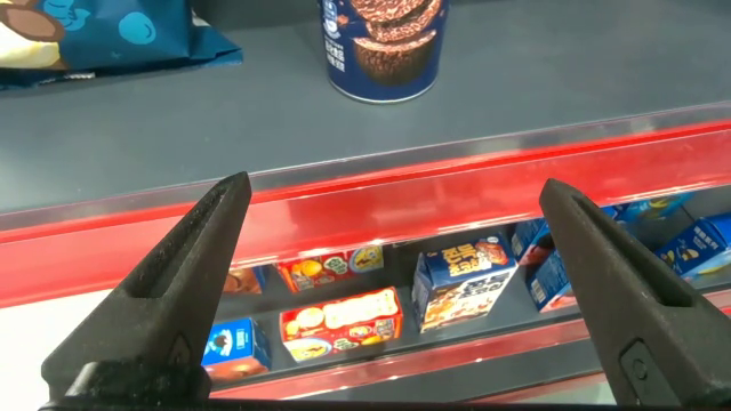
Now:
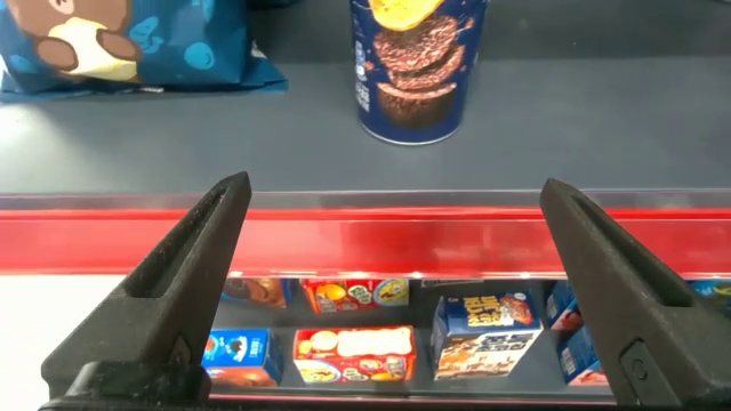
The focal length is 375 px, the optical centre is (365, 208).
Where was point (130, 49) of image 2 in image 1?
[48, 27]
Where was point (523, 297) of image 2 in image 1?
[496, 240]
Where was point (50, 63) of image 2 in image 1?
out of view
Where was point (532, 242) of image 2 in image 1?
[527, 183]
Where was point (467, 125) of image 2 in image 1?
[444, 73]
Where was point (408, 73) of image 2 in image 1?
[388, 23]
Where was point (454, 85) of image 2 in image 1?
[434, 32]
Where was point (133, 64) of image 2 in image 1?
[54, 46]
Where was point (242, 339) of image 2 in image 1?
[226, 333]
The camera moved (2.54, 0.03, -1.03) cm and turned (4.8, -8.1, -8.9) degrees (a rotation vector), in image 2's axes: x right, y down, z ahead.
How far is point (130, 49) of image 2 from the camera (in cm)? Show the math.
Same point in image 1: (48, 27)
Lens distortion: small
Without the rotation = (48, 27) rotated by (-4.8, 8.1, 8.9) degrees = (163, 42)
Parallax in x = 163 - 130 = 33 px
Pixels from centre = 163 - 365 = -202 px
Depth = (focal length · move right - pixels from centre · move ahead) / parallax = (375 · 2.54 - (-202) · (-1.03)) / 33 = (952.5 - 208.06) / 33 = 744.44 / 33 = 22.6 cm
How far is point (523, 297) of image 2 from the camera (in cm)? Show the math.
Same point in image 1: (496, 240)
Lens distortion: small
Without the rotation = (496, 240) rotated by (-4.8, 8.1, 8.9) degrees = (551, 301)
Parallax in x = 551 - 523 = 28 px
Pixels from centre = 551 - 365 = 186 px
Depth = (focal length · move right - pixels from centre · move ahead) / parallax = (375 · 2.54 - 186 · (-1.03)) / 28 = (952.5 - (-191.58)) / 28 = 1144.08 / 28 = 40.9 cm
